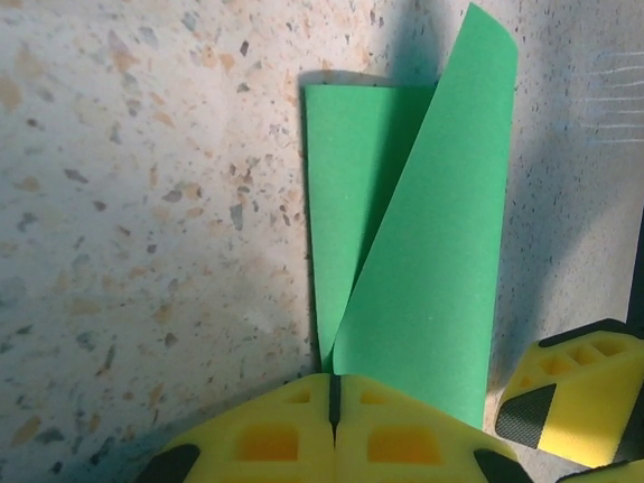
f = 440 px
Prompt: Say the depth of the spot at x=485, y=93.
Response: about 9.5 cm

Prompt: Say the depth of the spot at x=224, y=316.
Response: about 7.6 cm

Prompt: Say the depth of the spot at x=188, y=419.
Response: about 7.3 cm

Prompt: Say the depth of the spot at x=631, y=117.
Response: about 35.8 cm

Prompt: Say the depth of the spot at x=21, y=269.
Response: about 5.2 cm

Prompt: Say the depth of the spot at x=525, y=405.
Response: about 15.7 cm

